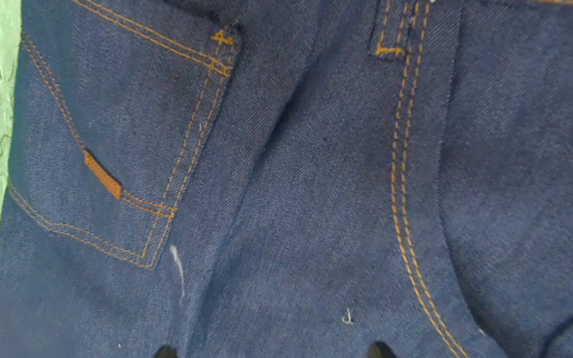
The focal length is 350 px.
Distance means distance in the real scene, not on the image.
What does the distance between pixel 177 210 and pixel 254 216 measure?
0.039 metres

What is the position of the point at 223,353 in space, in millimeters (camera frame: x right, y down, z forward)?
(-34, 85, 184)

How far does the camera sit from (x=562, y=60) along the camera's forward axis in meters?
0.104

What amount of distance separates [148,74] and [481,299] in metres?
0.155

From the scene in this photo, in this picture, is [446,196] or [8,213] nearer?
[446,196]

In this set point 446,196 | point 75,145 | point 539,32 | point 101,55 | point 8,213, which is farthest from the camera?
point 8,213

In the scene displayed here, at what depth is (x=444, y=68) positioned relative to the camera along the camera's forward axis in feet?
0.374

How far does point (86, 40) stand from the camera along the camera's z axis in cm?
14.6

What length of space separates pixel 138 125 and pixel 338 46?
0.302 feet

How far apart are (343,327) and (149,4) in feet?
0.491

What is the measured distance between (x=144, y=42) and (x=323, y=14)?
0.074m

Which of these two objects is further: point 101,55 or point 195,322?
point 195,322

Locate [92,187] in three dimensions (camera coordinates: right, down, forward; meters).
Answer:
(-0.104, 0.004, 0.181)

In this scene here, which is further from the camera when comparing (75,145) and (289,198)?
(75,145)

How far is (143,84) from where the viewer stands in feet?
0.477

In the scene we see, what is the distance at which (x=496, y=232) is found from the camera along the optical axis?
0.123 m

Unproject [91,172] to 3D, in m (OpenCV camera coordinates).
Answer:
(-0.102, -0.003, 0.177)

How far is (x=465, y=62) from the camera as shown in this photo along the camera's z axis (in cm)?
11.3

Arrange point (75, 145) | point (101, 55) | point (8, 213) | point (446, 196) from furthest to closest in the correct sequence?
point (8, 213) → point (75, 145) → point (101, 55) → point (446, 196)

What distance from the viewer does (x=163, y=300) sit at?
18.6cm

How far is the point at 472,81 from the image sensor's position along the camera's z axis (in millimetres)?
114

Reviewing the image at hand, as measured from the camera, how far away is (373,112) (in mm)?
126

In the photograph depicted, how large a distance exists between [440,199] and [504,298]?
4.2 centimetres
